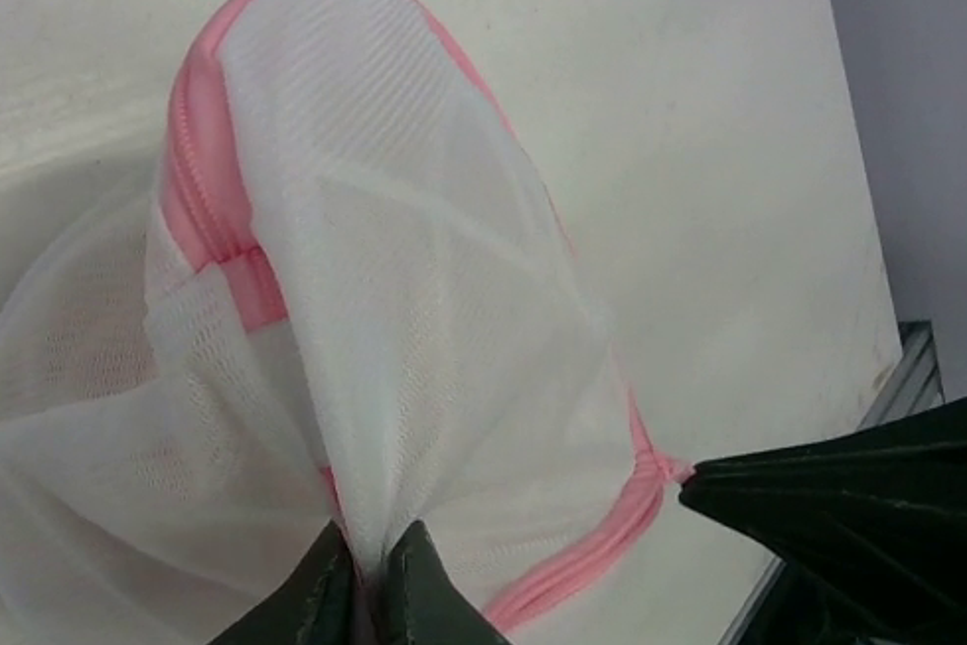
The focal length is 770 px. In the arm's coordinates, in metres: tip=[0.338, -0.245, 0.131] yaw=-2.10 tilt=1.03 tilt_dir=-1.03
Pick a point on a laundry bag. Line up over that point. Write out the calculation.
Laundry bag: at (340, 324)
Spot straight below the gripper: (158, 469)
Gap right in the image ≈ -0.013 m (as if seen from straight overhead; perspective puts the point's pixel right of the landing spot)
Gap up in the image ≈ 0.036 m
Image right, in the arm's axes = (cos(yaw), sin(yaw)) = (cos(-2.10), sin(-2.10)) = (-0.505, -0.863)
Image up, in the arm's axes = (-sin(yaw), cos(yaw)) = (0.863, -0.505)
Move = gap right × image right + gap up × image up = -0.013 × (-0.505, -0.863) + 0.036 × (0.863, -0.505) = (0.038, -0.007) m
New position = tip + move = (0.338, -0.245) + (0.038, -0.007) = (0.376, -0.252) m
Distance to move = √(0.038² + (-0.007)²) = 0.039 m
Lined up to begin with (within 0.02 m)? 0.039 ≥ 0.02, so no
